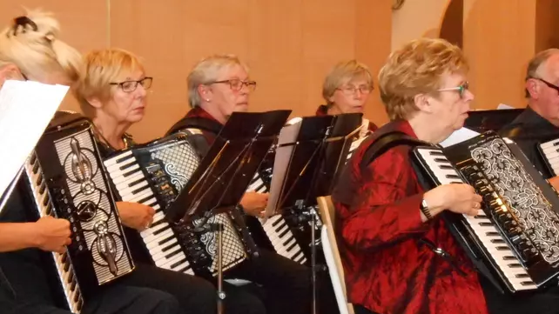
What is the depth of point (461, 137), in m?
2.781
